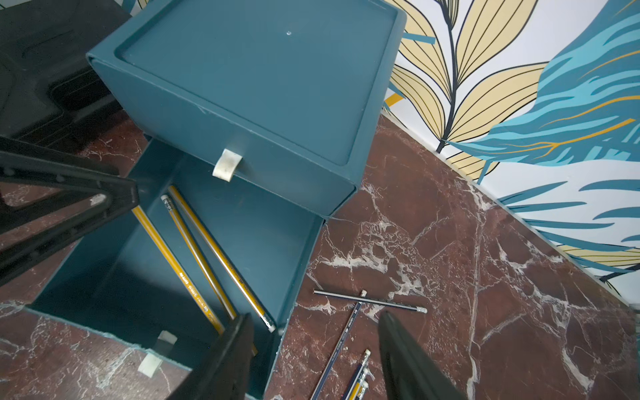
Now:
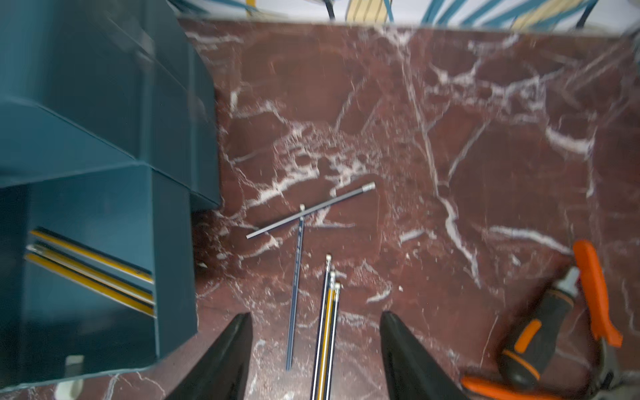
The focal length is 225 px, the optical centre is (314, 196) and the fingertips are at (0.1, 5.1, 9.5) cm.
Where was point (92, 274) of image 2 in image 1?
[195, 251]
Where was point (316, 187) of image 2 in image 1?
[380, 282]
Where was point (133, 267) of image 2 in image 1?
[236, 272]
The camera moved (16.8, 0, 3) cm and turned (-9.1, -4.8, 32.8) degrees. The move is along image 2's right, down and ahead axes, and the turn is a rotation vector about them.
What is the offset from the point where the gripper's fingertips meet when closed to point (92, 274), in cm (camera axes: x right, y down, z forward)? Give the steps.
Same point in image 1: (195, 251)
Lens distortion: small
Without the rotation = (195, 251) rotated by (9.1, 4.8, -32.8) degrees = (257, 261)
Shift in x = 257 - 92 = 165 px
Pixels from centre = 257 - 314 = -57 px
Depth = (focal length * move right - pixels from centre * move ahead) / shift = (225 * 16.8 - (-57) * 3) / 165 = (3780 - (-171)) / 165 = 3951 / 165 = 23.9 cm
Right of the camera: about -23.6 cm
Down from the camera: about 7.7 cm
From the fingertips = (right, down, depth) - fingertips = (-23.6, 7.7, 23.9) - (0.1, 5.1, 9.5) = (-23.7, 2.6, 14.4) cm
Between the fingers? no
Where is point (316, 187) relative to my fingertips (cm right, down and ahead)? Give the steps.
Same point in image 1: (380, 282)
Lens distortion: small
Without the rotation = (380, 282) rotated by (9.1, 4.8, -32.8) degrees = (424, 193)
Shift in x = 424 - 316 = 108 px
Pixels from centre = 424 - 314 = 110 px
Depth = (focal length * move right - pixels from centre * move ahead) / shift = (225 * 16.8 - 110 * 3) / 108 = (3780 - 330) / 108 = 3450 / 108 = 31.9 cm
Right of the camera = (x - centre x) * depth / focal length = (316 - 314) * 31.9 / 225 = 0.3 cm
Down from the camera = (y - centre y) * depth / focal length = (187 - 196) * 31.9 / 225 = -1.3 cm
From the fingertips = (right, down, depth) - fingertips = (0.3, -1.3, 31.9) - (0.1, 5.1, 9.5) = (0.2, -6.4, 22.4) cm
Between the fingers? no
